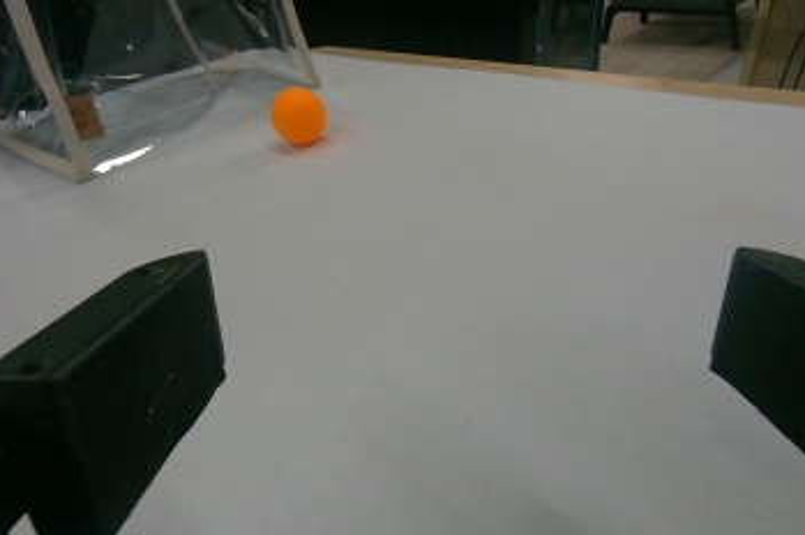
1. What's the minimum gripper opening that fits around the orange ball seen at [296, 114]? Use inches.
Just about 1.5 inches.
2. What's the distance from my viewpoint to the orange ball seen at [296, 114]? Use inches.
About 14.1 inches from the camera.
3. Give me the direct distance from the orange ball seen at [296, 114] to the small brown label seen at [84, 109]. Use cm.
Approximately 15.3 centimetres.
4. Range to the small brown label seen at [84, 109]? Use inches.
14.1 inches or so.
